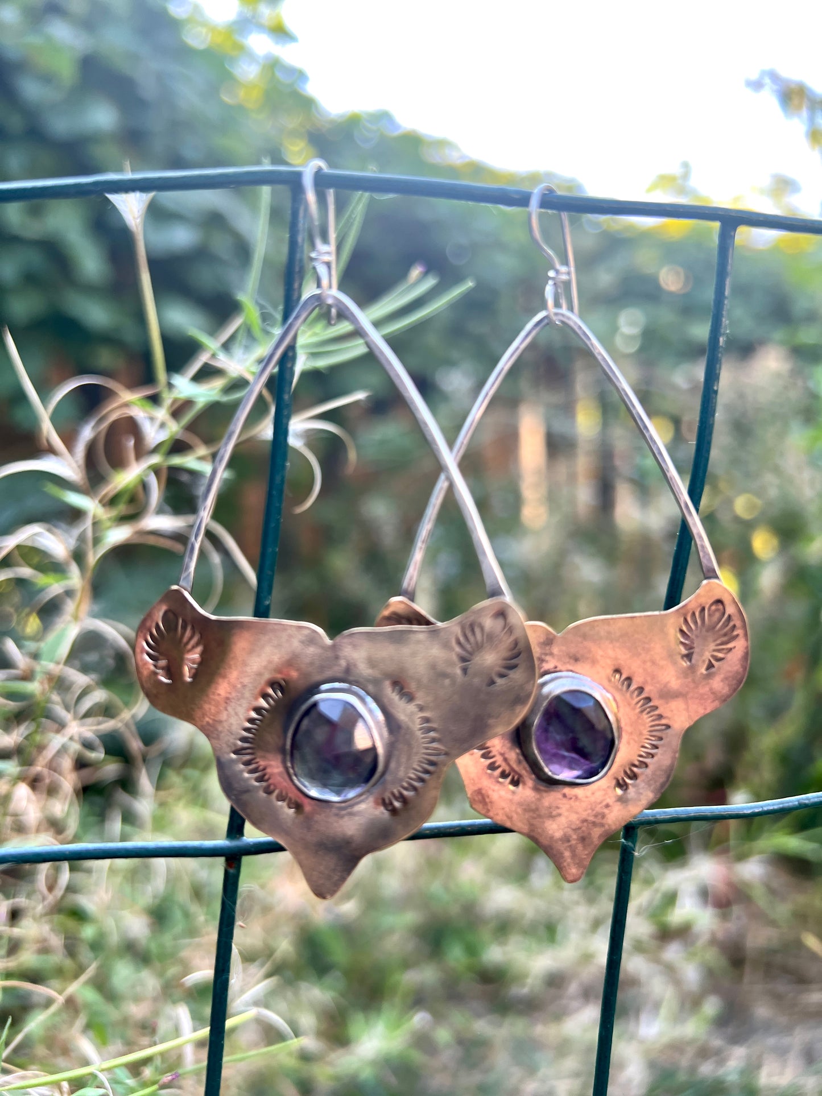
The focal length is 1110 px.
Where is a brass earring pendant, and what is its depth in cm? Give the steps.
Location: (348, 687)
Endpoints: (316, 161), (338, 885)
Apparent size = √((338 − 316)² + (885 − 161)²) = 724 px
Real size ≈ 7.9 cm
Depth = focal length × real size ÷ apparent size = 1110 × 7.9 ÷ 724 = 12.1 cm
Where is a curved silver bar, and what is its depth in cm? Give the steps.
Location: (410, 398)
Endpoints: (249, 388), (505, 582)
Apparent size = √((505 − 249)² + (582 − 388)²) = 321 px
Real size ≈ 3.5 cm
Depth = focal length × real size ÷ apparent size = 1110 × 3.5 ÷ 321 = 12.1 cm
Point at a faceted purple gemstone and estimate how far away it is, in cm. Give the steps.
Location: (333, 749)
Endpoints: (328, 696), (339, 801)
Apparent size = √((339 − 328)² + (801 − 696)²) = 106 px
Real size ≈ 1.1 cm
Depth = focal length × real size ÷ apparent size = 1110 × 1.1 ÷ 106 = 11.5 cm
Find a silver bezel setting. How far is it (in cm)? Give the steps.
Location: (364, 712)
Endpoints: (327, 802), (346, 684)
Apparent size = √((346 − 327)² + (802 − 684)²) = 120 px
Real size ≈ 1.3 cm
Depth = focal length × real size ÷ apparent size = 1110 × 1.3 ÷ 120 = 12.0 cm
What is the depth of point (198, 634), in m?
0.122
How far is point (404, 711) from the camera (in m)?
0.120
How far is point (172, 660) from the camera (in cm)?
12.2
